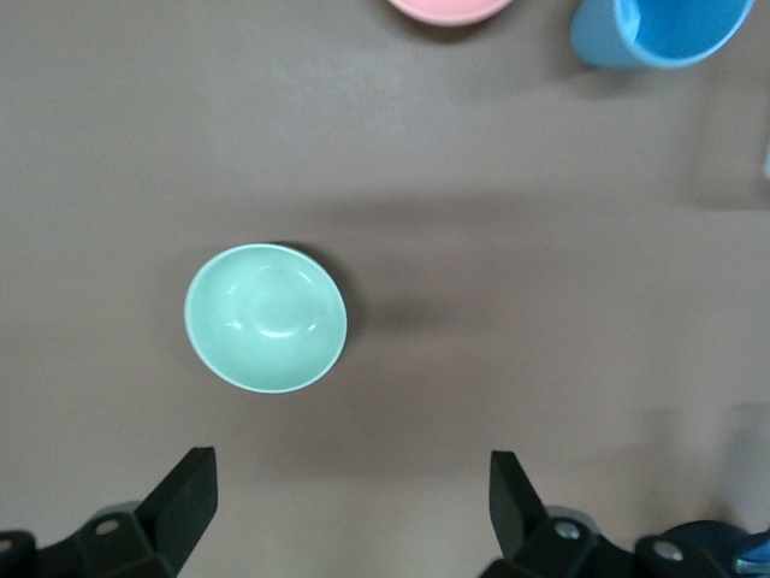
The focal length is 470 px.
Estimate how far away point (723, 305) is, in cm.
44.6
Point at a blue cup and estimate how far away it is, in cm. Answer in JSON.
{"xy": [616, 33], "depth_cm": 28.6}
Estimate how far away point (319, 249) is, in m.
0.429
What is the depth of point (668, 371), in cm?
46.8
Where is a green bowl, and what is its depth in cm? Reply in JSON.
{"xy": [266, 318], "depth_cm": 44.0}
